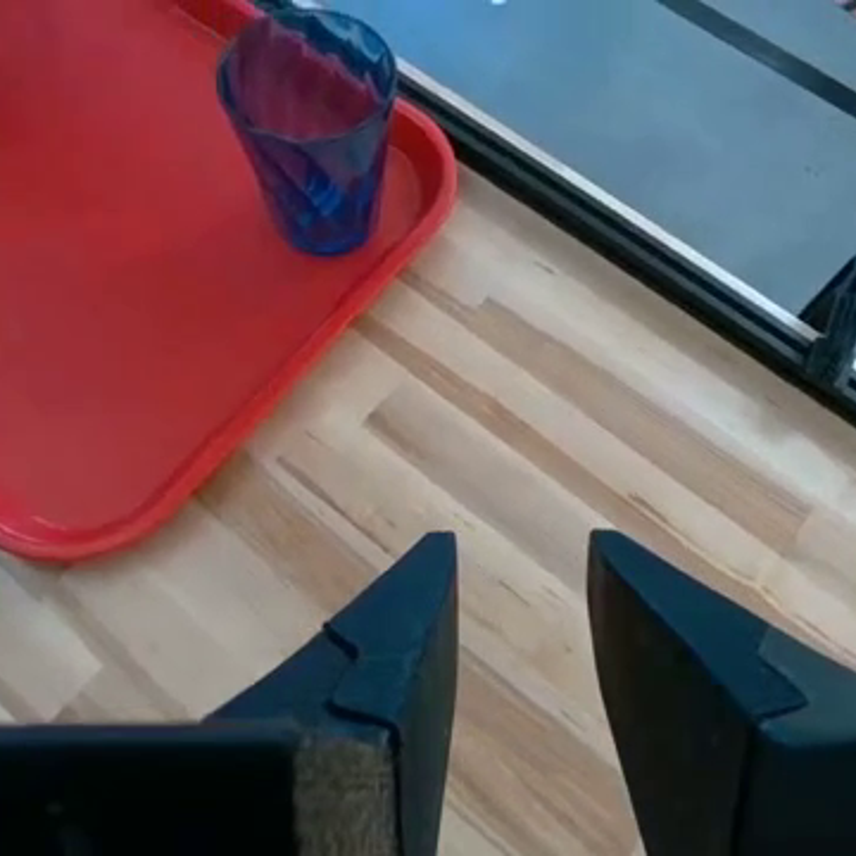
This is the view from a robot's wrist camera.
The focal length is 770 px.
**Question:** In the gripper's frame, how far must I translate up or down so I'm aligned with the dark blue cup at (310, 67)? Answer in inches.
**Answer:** Go 3.7 in up.

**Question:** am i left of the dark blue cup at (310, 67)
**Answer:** no

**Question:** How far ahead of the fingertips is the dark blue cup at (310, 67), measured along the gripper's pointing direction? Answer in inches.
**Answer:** 14.5 in ahead.

